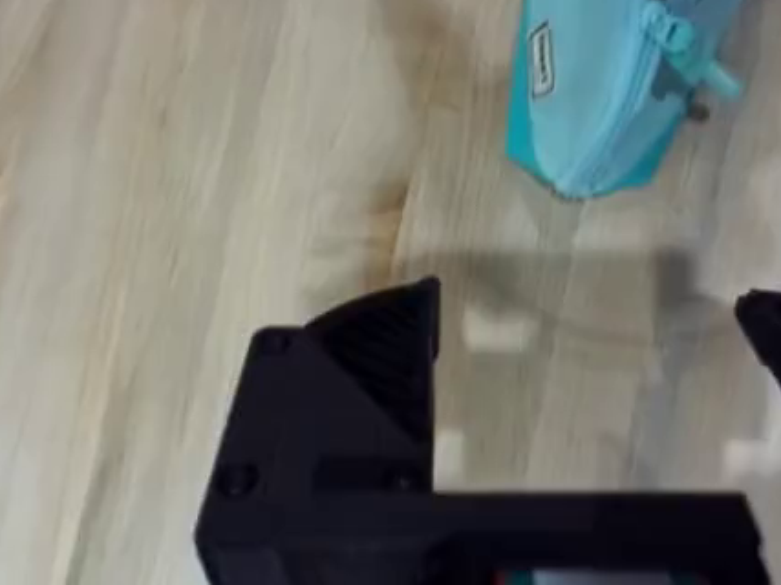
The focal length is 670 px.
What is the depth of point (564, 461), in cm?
33.9
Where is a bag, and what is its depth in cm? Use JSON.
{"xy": [619, 37], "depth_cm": 26.6}
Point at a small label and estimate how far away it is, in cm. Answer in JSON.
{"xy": [542, 35], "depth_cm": 31.5}
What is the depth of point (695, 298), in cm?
33.9
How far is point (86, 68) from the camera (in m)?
0.392
